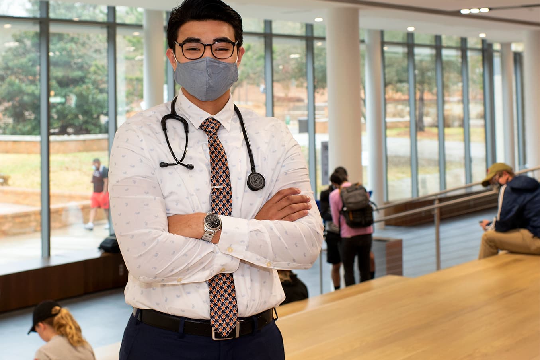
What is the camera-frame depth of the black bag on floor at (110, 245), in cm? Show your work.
Edges: (98, 247), (119, 247)
Physical size across the view ≈ 33.0 cm
Size in pixels = 119 - 98 = 21 px
Focal length ≈ 640 px
Distance from the camera = focal length * physical size / size in pixels = 640 * 33.0 / 21 = 1005.7 cm
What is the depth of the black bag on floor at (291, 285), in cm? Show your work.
Edges: (291, 270), (291, 302)
Physical size across the view ≈ 30.1 cm
Size in pixels = 302 - 270 = 32 px
Distance from the camera = focal length * physical size / size in pixels = 640 * 30.1 / 32 = 602.0 cm
